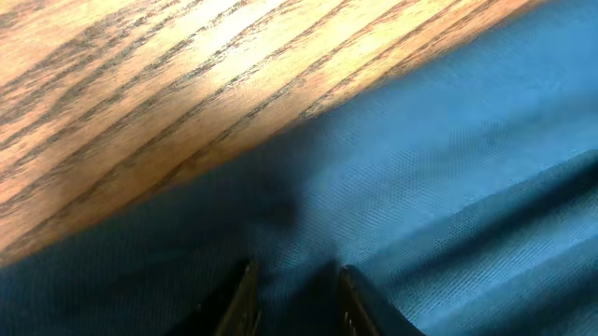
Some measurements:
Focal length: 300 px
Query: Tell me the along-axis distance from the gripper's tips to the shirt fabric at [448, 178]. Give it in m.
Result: 0.018
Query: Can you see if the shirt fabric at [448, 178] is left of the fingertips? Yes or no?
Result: No
